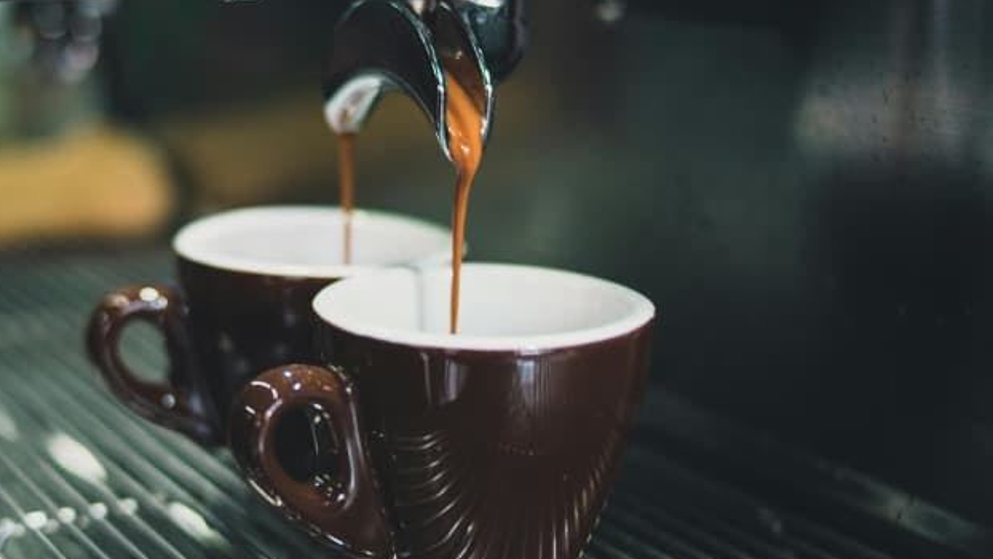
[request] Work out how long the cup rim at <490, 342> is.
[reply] 0.064 meters.
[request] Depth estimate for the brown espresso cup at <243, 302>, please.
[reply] 0.435 meters.
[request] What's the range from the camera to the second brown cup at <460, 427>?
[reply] 0.374 meters.
